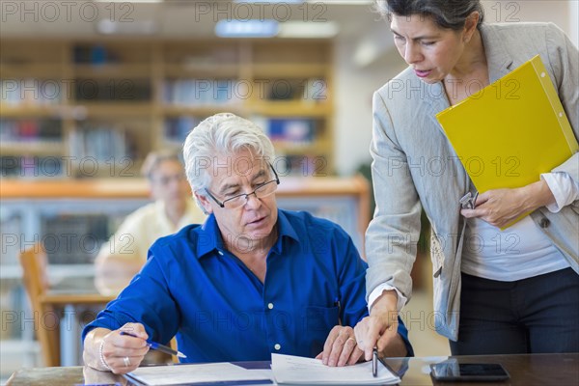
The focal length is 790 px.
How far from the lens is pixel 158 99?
8562 millimetres

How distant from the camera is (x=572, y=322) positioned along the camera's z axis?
1614 mm

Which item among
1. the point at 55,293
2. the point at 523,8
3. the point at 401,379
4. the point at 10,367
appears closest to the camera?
the point at 401,379

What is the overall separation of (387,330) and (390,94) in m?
0.51

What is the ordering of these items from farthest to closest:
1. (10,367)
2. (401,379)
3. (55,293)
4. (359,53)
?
1. (359,53)
2. (10,367)
3. (55,293)
4. (401,379)

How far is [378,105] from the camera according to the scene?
5.60ft

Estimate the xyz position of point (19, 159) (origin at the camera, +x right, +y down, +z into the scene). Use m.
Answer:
(-2.85, -0.35, 8.31)

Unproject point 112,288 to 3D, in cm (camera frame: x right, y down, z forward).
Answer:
(-72, 38, 318)

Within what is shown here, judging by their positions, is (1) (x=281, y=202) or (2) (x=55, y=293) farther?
(1) (x=281, y=202)

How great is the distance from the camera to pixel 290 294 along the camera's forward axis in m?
1.86

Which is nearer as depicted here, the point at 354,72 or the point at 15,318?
the point at 15,318

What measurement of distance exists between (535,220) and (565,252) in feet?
0.28

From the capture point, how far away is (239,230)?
1873 millimetres

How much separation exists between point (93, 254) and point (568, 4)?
269cm

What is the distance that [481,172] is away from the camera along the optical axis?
1622 millimetres

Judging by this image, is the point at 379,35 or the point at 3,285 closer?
the point at 3,285

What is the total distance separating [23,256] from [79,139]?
573 centimetres

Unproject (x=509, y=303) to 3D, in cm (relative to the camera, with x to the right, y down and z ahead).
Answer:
(46, 23, 166)

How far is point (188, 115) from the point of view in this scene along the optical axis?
338 inches

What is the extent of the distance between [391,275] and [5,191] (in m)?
2.62

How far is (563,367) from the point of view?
1.46 metres

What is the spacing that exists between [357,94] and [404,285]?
7.25 m

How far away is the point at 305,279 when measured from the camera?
189cm
